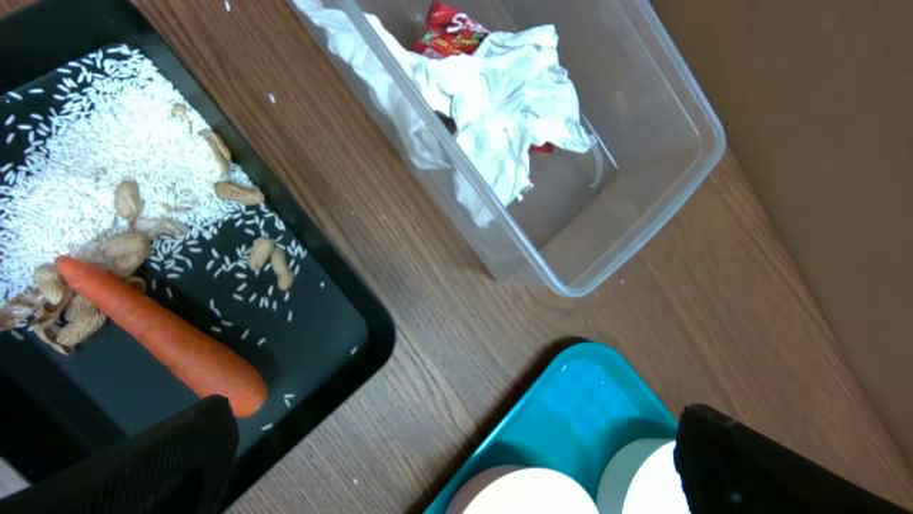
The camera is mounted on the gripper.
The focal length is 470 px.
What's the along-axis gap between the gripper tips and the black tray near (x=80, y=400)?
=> Roughly 12.9cm.
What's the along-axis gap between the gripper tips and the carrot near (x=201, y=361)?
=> Roughly 13.9cm.
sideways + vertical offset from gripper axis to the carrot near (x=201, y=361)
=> Aligning the claw with the carrot near (x=201, y=361) in the gripper frame takes 14.6cm to the left and 9.7cm down.
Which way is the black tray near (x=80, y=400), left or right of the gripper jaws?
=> Pretty sure it's left.
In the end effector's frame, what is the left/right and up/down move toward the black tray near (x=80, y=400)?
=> Move the gripper 21.7cm to the left and 11.6cm down.
